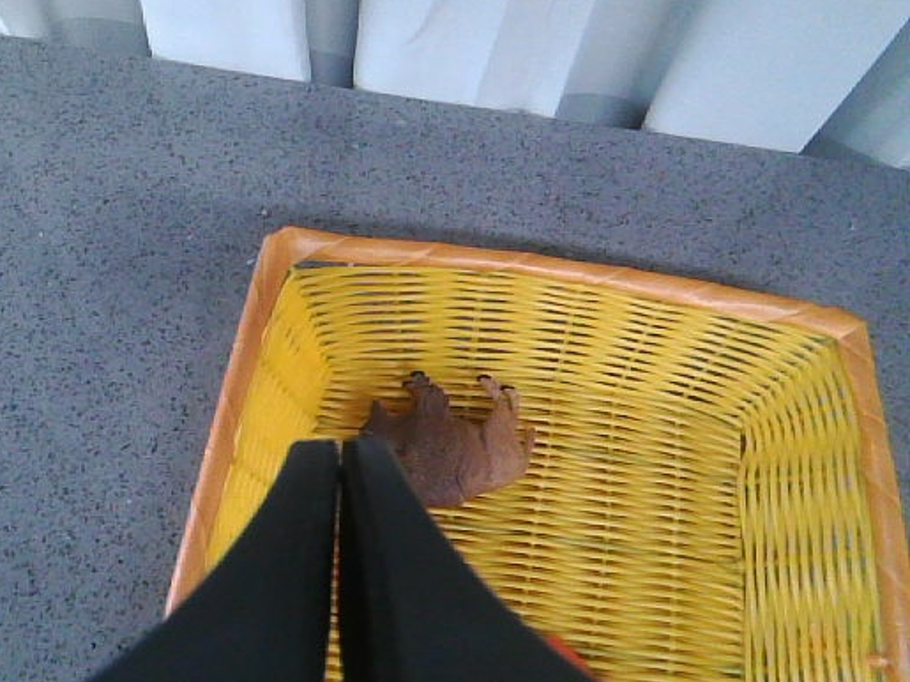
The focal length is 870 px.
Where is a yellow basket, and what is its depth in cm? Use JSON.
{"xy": [700, 529], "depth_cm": 41.1}
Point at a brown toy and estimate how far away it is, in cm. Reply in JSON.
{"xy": [456, 458], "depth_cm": 40.0}
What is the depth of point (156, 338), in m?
0.457
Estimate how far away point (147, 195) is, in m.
0.498
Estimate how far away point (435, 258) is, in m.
0.412
